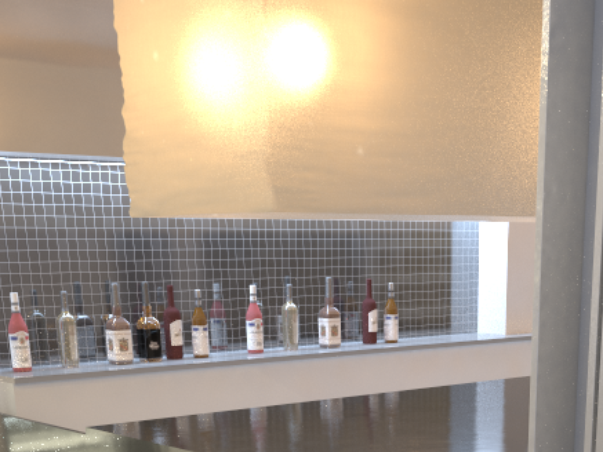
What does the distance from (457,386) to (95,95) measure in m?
1.06

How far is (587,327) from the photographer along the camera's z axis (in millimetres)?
1287

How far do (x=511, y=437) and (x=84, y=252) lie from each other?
137 centimetres

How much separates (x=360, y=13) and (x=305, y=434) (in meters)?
0.69

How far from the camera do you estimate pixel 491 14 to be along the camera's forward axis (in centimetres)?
225

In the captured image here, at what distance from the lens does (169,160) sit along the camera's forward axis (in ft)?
7.09

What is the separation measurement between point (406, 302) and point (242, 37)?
5.92 feet

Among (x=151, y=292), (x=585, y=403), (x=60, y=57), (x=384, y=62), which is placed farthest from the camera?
(x=151, y=292)

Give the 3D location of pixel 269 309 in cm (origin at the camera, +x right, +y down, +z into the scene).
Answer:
(-9, 23, 335)

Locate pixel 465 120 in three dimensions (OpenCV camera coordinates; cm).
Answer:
(30, -18, 221)

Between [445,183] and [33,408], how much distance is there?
1.11 metres

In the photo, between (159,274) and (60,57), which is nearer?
(60,57)

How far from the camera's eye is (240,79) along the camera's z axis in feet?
6.56

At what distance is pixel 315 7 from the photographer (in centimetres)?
200

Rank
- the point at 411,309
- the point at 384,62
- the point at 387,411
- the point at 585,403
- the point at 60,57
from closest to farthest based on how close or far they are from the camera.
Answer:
the point at 585,403
the point at 384,62
the point at 387,411
the point at 60,57
the point at 411,309

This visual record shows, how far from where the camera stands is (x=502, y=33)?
227cm

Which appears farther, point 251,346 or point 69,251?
point 251,346

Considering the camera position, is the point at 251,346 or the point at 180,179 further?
the point at 251,346

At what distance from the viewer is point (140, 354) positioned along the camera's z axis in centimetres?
300

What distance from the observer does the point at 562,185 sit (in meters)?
1.27

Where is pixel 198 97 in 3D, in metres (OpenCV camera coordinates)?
(-0.17, -0.19, 2.09)

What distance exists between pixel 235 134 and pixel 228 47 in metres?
0.13

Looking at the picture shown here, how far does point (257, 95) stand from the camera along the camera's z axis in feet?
6.40
